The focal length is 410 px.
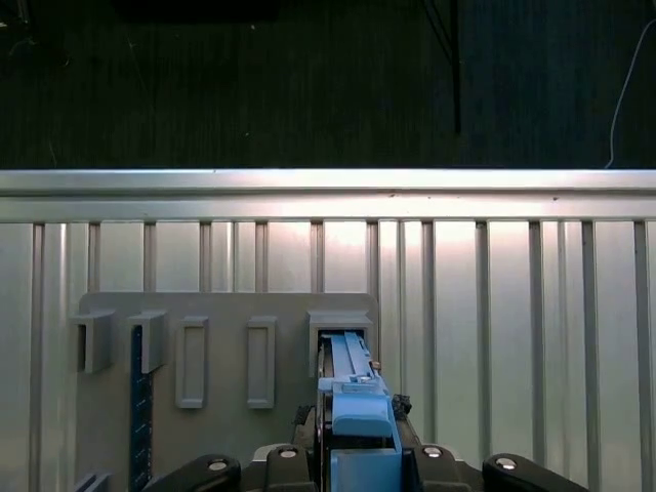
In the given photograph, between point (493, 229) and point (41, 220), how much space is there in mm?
324

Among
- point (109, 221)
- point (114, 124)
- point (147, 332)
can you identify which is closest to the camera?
point (147, 332)

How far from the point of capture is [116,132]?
1.10 meters

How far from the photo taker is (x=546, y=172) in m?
0.30

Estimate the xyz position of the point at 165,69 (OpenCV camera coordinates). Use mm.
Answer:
(-446, -498, 1103)

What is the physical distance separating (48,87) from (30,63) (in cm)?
8.4

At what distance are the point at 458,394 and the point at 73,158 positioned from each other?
1.18m

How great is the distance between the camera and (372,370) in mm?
172

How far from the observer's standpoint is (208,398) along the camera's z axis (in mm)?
274

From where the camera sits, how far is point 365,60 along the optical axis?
3.672 feet

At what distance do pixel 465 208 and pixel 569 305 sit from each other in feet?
0.34

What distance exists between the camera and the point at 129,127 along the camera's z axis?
109.8 centimetres

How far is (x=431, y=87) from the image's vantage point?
1.12 meters

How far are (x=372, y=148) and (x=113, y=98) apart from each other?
2.371 feet

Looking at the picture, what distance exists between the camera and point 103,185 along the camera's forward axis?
0.28 meters

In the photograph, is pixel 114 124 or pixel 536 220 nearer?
pixel 536 220

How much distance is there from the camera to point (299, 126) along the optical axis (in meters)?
1.10

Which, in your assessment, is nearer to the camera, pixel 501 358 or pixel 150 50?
pixel 501 358

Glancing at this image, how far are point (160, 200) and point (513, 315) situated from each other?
26.7 cm

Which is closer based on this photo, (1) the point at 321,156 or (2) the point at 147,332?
(2) the point at 147,332

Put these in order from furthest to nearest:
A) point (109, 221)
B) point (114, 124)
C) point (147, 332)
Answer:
point (114, 124), point (109, 221), point (147, 332)

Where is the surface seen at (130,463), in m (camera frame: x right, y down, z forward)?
(-0.123, 0.132, 0.249)

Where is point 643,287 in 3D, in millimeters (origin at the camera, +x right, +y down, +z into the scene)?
(234, 27, 297)
